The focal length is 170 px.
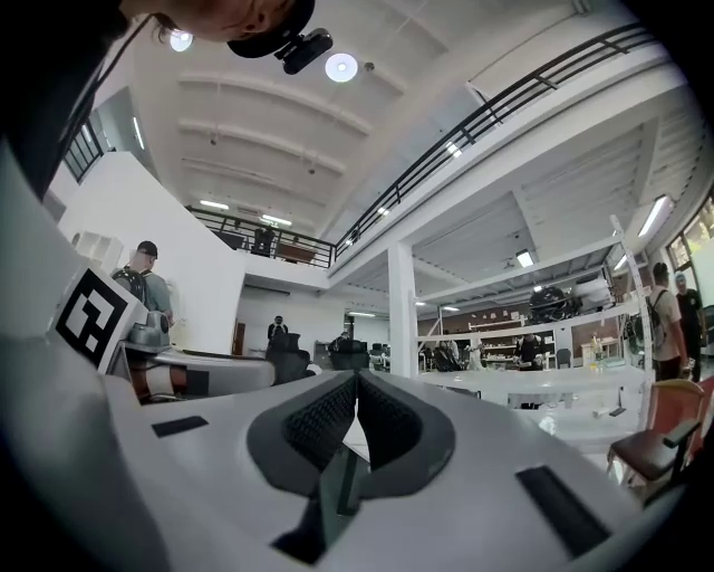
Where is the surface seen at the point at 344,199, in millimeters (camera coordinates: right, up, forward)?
(-388, 2512, 4494)

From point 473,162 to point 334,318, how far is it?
478.7 centimetres

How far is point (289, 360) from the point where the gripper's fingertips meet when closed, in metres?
1.473

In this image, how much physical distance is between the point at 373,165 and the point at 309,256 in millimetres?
2671

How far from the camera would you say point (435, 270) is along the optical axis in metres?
3.195

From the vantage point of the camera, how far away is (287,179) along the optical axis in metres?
5.045

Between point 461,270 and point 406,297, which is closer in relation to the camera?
point 406,297

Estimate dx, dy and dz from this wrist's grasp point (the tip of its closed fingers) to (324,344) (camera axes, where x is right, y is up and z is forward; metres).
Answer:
(-0.972, -1.609, 4.619)

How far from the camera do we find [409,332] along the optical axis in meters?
1.782

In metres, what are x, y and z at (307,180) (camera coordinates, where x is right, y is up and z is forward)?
(-1.743, 3.704, 5.156)

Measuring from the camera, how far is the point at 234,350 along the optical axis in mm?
2744

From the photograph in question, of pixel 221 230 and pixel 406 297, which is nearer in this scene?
pixel 406 297

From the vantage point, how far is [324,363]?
4607 mm

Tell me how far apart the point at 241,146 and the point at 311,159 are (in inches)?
89.95

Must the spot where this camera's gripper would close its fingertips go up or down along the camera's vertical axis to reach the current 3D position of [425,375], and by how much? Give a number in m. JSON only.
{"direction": "down", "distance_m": 0.876}

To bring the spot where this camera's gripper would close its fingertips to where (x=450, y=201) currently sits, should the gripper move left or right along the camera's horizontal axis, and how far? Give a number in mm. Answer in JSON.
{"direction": "right", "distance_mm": 921}

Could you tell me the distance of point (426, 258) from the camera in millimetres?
2940

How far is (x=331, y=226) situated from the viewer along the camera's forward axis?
5.450 m

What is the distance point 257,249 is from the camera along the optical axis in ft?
12.271

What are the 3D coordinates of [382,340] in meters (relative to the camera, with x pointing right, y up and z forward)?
(0.972, -2.105, 6.550)

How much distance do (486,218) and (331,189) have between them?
5295 millimetres

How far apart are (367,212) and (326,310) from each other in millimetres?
3026

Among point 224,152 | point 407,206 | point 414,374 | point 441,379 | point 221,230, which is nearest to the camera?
point 441,379

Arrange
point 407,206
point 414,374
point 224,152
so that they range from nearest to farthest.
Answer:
1. point 414,374
2. point 407,206
3. point 224,152

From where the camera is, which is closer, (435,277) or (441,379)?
(441,379)

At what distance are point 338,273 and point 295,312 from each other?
1.893 metres

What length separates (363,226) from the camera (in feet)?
11.523
